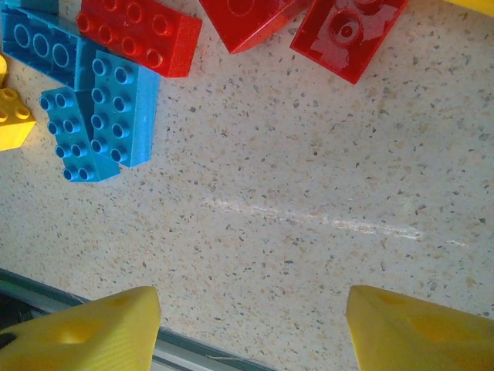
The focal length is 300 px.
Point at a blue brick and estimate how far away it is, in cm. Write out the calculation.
Pixel: (69, 107)
Opposite edges: (62, 88), (94, 181)
Apparent size = sqrt((94 - 62)**2 + (181 - 88)**2) = 98 px
True size ~ 6.2 cm
Depth = focal length * true size / apparent size = 300 * 6.2 / 98 = 19.0 cm
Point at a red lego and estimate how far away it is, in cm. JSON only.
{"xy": [342, 32], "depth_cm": 11.8}
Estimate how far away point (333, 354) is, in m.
0.203
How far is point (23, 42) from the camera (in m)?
0.186
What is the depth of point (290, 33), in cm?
14.6
